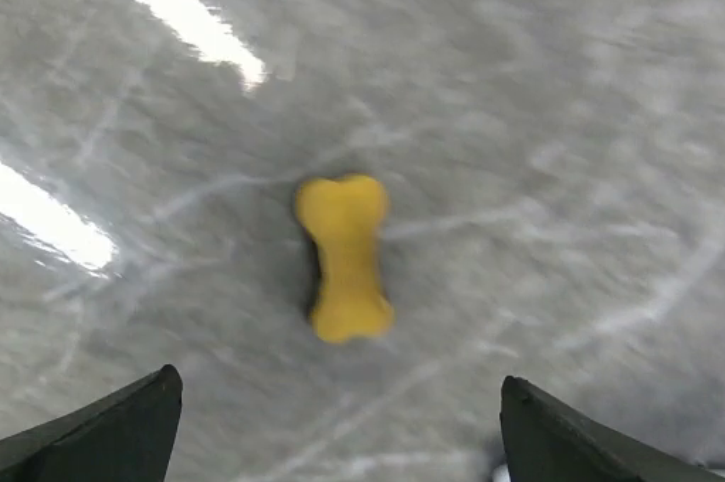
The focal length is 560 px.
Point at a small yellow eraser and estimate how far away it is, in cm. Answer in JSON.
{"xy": [342, 211], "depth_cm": 23.5}
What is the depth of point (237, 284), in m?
0.26
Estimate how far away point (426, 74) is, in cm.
24.1
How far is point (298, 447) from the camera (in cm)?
29.7
